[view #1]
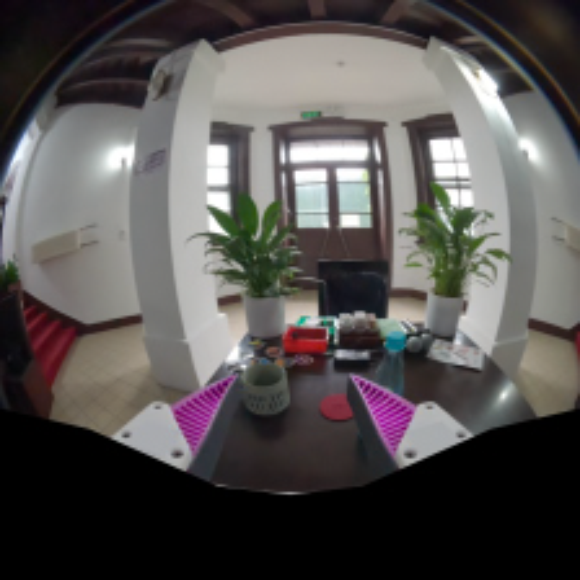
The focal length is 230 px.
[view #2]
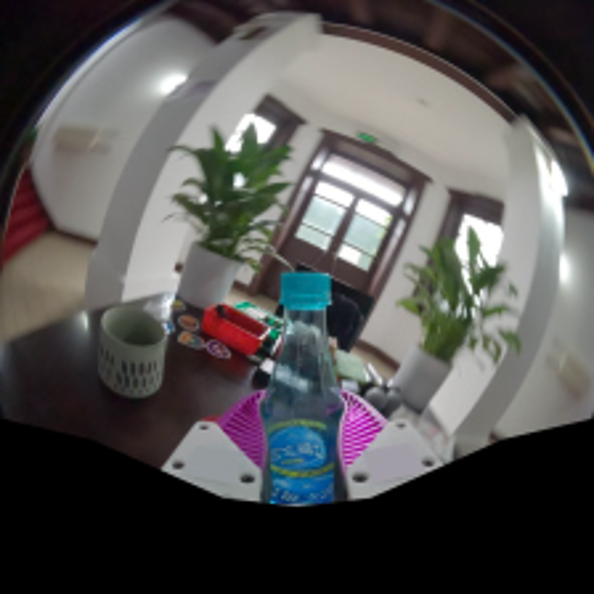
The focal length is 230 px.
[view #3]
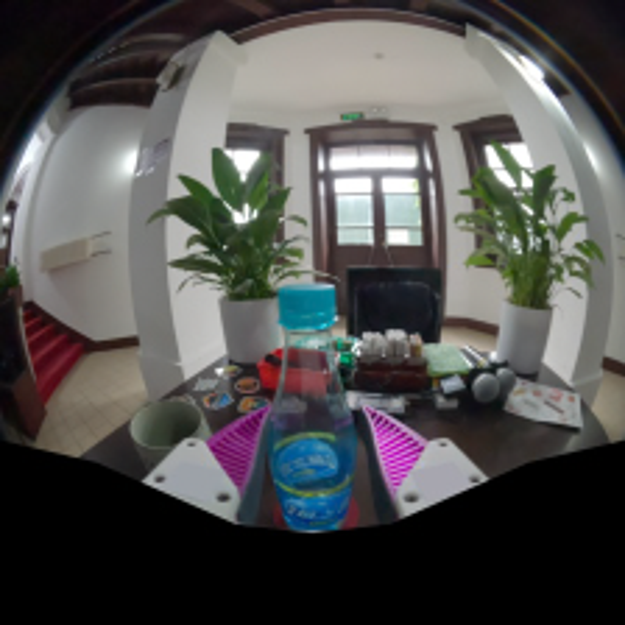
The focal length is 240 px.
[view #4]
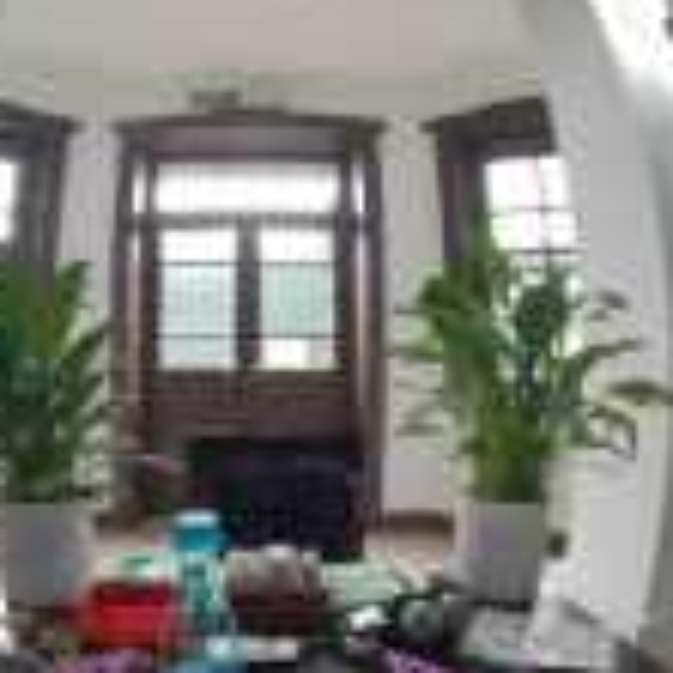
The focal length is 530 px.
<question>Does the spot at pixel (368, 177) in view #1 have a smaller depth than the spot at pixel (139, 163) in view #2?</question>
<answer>No.</answer>
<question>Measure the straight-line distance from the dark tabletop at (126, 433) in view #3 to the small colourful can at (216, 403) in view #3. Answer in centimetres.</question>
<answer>19 centimeters.</answer>
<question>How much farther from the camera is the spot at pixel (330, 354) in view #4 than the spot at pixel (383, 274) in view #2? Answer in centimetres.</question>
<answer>66 centimeters.</answer>
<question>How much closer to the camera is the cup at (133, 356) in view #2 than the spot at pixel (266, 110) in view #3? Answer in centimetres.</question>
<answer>246 centimeters.</answer>
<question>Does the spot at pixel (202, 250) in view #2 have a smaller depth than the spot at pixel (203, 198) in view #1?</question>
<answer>Yes.</answer>
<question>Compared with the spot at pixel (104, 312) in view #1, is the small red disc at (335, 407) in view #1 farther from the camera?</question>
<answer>No.</answer>
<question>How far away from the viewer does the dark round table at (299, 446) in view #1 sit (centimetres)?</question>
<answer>35 centimeters.</answer>
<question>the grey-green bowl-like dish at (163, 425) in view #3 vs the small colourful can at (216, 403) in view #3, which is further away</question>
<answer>The small colourful can.</answer>
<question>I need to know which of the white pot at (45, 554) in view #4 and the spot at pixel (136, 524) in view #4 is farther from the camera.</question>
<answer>The spot at pixel (136, 524) in view #4.</answer>
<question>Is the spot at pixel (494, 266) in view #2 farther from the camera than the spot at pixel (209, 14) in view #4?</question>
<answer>No.</answer>
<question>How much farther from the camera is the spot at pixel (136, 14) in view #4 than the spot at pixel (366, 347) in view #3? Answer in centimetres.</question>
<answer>210 centimeters.</answer>
